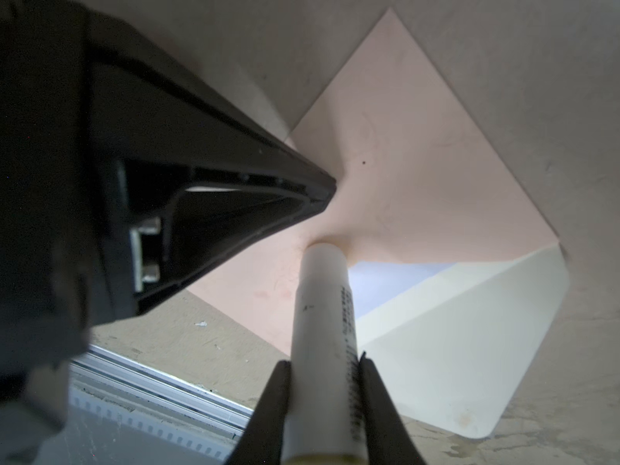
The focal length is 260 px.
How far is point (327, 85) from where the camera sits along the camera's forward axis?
0.095 metres

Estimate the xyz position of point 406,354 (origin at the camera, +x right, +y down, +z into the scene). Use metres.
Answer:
(0.061, 0.071, 0.162)

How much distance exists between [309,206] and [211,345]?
144 mm

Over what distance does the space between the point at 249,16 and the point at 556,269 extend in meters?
0.161

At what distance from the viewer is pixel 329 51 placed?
0.089 meters

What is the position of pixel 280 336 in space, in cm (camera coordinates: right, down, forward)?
(-1.9, 6.5, 17.6)

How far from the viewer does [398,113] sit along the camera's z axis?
3.72 inches

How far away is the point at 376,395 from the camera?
0.245 feet

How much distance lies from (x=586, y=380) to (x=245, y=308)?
0.693ft

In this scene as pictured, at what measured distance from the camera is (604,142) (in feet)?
0.286

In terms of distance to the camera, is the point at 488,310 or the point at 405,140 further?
the point at 488,310

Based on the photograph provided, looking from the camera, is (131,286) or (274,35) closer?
(131,286)

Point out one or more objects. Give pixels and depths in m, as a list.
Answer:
- pale peach-pink rectangular paper envelope (419, 161): 0.101 m
- letter (391, 281): 0.135 m
- small white cylindrical tube (324, 306): 0.097 m

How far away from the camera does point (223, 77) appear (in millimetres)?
100

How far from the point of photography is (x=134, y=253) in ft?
0.209

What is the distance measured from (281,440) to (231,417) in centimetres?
22.9

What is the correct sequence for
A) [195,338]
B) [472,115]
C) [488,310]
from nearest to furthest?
[472,115] → [488,310] → [195,338]

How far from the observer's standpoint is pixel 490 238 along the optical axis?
0.370 feet
